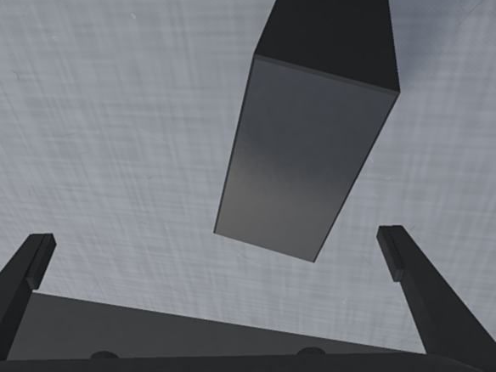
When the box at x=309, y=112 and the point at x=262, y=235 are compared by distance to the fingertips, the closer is the point at x=262, y=235.
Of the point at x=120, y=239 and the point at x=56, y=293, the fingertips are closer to the point at x=120, y=239.
